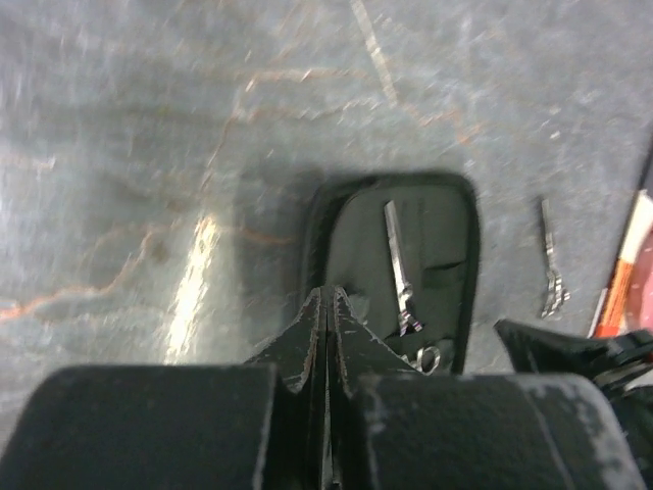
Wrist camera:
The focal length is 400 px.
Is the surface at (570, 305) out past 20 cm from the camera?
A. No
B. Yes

B

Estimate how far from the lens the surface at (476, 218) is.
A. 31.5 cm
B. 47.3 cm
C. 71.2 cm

A

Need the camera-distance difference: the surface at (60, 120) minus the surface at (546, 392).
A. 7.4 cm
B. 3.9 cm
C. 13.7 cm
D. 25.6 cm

C

